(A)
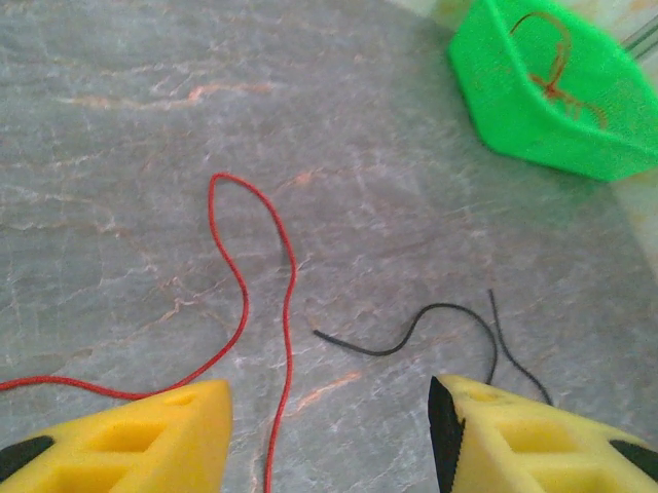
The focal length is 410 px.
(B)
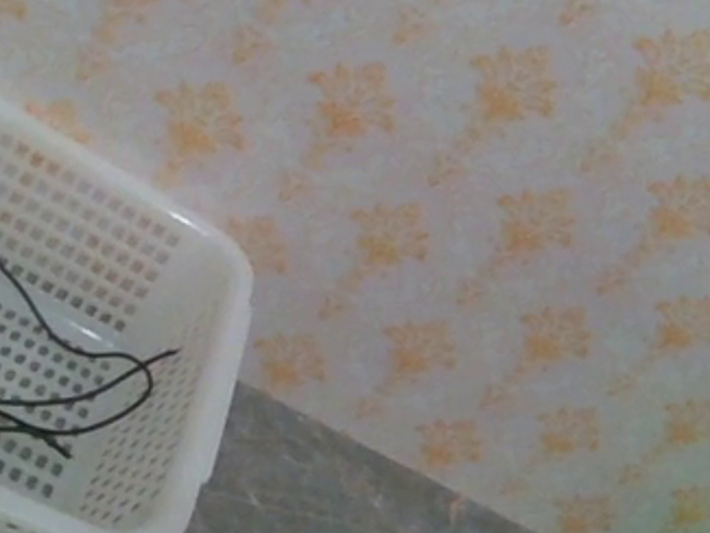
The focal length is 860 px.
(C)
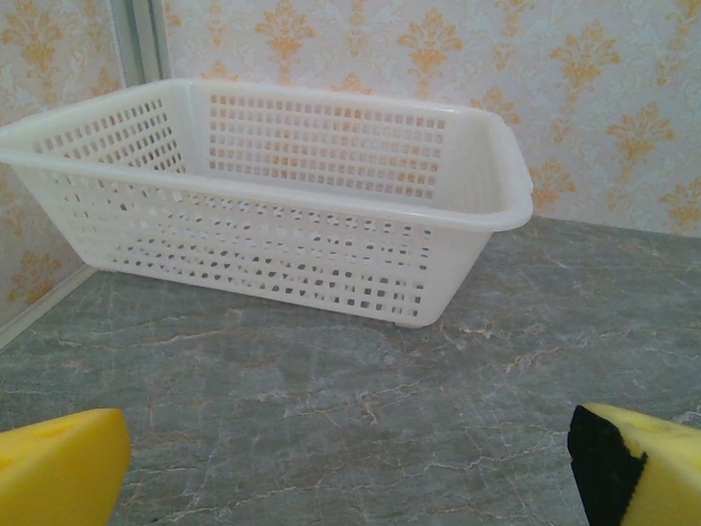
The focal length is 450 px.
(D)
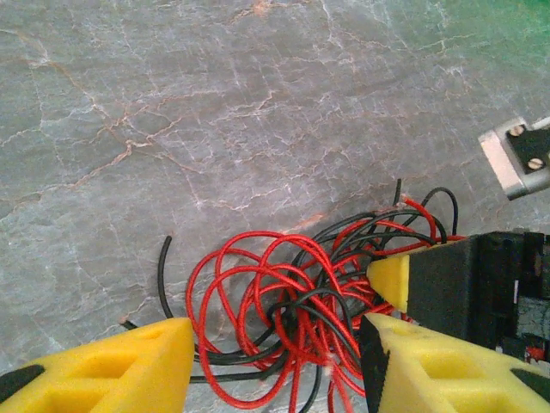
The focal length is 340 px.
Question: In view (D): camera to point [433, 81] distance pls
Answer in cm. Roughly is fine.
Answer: 32 centimeters

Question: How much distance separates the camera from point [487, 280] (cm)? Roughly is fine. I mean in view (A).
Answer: 41 centimeters

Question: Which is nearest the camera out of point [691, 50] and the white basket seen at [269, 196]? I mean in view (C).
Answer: the white basket seen at [269, 196]

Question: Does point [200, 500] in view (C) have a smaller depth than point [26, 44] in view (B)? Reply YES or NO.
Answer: YES

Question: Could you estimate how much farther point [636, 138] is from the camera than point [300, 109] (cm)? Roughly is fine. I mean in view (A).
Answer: 24 centimeters

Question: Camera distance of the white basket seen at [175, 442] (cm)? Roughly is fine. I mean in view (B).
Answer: 41 centimeters

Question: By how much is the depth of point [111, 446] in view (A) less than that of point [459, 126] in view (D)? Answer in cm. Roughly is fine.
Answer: 25 centimeters

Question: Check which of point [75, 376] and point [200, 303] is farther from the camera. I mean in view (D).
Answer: point [200, 303]

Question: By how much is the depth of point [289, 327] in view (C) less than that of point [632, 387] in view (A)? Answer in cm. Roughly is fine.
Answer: 14 centimeters

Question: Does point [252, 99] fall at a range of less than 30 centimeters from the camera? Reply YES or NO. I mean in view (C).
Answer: NO

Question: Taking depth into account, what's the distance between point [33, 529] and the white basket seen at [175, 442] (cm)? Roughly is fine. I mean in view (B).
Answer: 9 centimeters

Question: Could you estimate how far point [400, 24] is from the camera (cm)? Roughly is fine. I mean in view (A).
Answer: 55 centimeters

